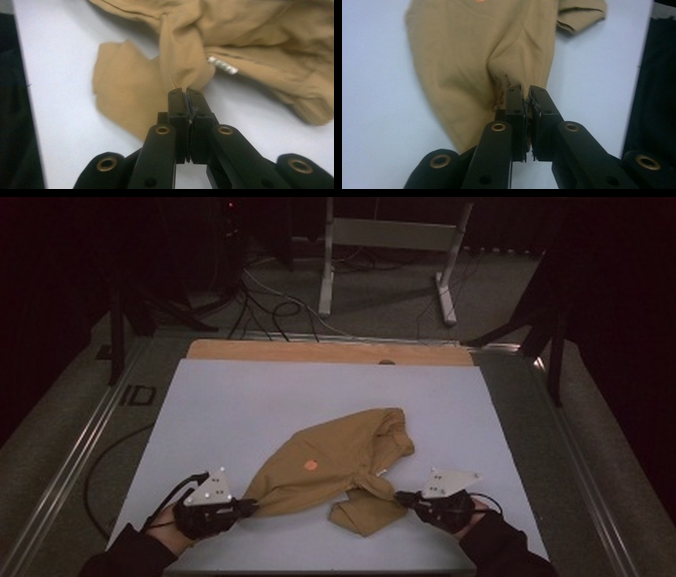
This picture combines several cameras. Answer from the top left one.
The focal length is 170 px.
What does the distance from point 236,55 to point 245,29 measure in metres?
0.023

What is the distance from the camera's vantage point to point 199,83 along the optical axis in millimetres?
139

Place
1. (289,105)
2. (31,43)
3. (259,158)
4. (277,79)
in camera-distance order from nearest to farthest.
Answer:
1. (259,158)
2. (277,79)
3. (289,105)
4. (31,43)

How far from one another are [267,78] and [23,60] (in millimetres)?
260

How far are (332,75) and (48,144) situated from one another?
0.833 feet

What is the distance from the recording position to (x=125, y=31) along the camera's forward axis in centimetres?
22.9

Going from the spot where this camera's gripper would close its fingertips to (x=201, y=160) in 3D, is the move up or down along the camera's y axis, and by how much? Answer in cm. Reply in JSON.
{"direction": "down", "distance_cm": 2.4}

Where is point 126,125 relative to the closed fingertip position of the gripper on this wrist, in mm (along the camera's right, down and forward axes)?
(-46, 22, 45)

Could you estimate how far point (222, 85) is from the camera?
19.0 centimetres

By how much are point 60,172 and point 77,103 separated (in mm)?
64

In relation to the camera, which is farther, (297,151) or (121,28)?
(121,28)

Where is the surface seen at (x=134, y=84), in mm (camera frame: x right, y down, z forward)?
(-32, -10, 176)

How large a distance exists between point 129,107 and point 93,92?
0.043m

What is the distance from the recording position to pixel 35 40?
0.701 ft

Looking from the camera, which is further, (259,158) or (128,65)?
(128,65)

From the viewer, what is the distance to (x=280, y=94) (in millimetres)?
166

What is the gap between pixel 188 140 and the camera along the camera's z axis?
0.270 feet

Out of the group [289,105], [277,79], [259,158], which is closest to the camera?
[259,158]

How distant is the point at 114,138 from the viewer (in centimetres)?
15.5

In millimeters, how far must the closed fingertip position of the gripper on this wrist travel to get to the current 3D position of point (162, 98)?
57

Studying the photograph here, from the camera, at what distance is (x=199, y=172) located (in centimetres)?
14.3

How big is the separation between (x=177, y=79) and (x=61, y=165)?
120 millimetres

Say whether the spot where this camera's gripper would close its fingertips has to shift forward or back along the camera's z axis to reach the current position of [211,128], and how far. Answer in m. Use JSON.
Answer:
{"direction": "back", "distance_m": 0.039}

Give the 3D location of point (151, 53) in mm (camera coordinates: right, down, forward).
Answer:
(-19, -51, 211)

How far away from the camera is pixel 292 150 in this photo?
0.156 m

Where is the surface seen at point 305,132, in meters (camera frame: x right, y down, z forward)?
(0.135, 0.037, 0.165)

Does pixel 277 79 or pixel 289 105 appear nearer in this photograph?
pixel 277 79
